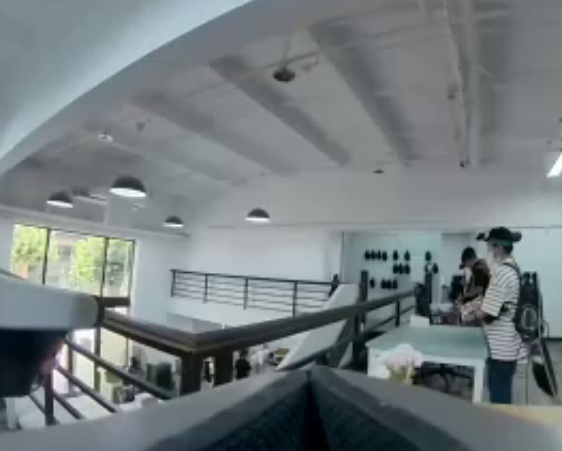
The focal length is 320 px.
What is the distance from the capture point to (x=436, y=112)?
418.6 centimetres

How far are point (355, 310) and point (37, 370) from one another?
215.8 cm

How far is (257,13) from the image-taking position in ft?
3.48

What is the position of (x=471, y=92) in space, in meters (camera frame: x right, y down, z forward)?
(2.275, -1.605, 3.320)

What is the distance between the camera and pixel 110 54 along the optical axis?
1.60 m

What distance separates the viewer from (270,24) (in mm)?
1115

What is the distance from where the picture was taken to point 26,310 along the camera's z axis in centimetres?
16.2

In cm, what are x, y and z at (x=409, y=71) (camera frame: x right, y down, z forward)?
(150.2, -183.8, 341.3)

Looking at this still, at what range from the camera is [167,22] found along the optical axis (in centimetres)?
129.9

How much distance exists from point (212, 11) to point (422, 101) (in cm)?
372.9

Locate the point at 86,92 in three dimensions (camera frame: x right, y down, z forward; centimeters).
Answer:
(-116.3, -76.9, 169.7)

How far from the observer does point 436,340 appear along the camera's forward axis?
2.23m

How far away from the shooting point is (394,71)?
3485 mm

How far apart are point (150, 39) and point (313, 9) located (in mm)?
811

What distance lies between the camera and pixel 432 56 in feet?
9.96
